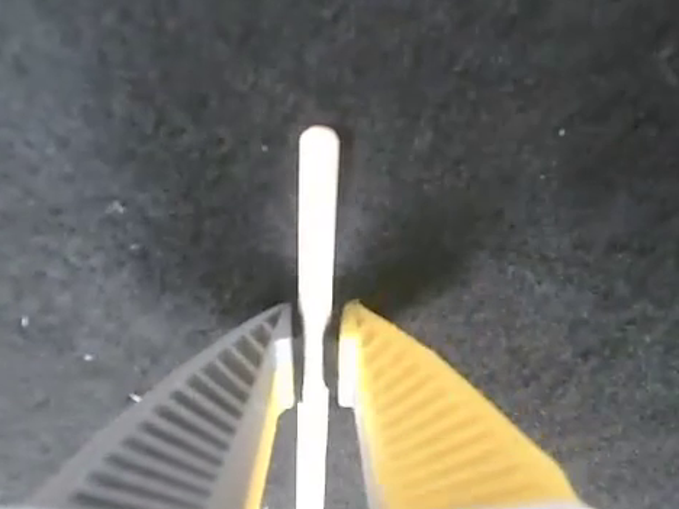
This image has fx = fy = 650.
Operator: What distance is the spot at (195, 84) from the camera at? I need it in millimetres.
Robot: 120 millimetres
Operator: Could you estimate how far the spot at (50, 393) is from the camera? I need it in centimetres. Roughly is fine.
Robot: 16 centimetres
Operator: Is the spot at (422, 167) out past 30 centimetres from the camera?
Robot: nope
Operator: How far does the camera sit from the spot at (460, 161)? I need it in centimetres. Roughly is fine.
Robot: 13 centimetres
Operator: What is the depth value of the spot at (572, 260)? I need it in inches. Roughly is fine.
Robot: 6 inches
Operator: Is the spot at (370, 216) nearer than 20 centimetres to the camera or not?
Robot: yep
